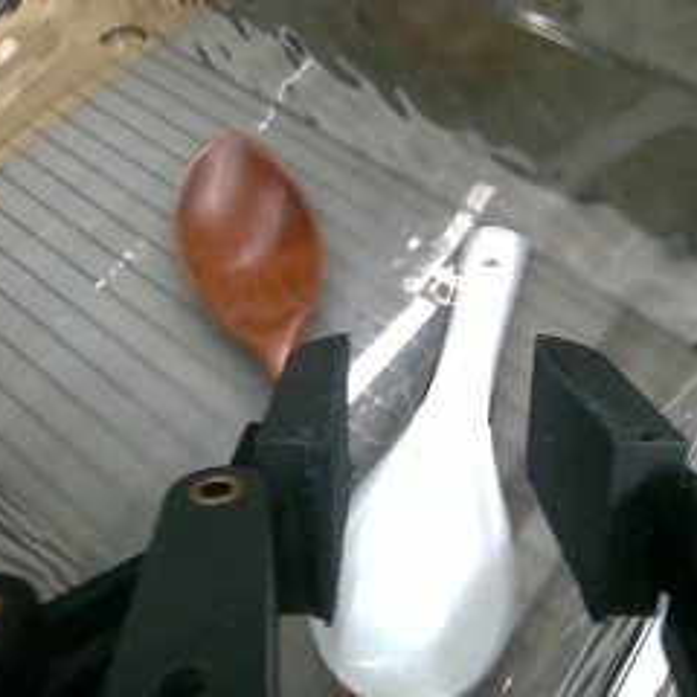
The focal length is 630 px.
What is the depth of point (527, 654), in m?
0.151
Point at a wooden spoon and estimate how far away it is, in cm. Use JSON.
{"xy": [242, 225], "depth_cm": 18.0}
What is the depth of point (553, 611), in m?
0.155
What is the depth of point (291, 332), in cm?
17.5
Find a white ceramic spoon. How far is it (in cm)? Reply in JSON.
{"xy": [413, 637], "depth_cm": 11.8}
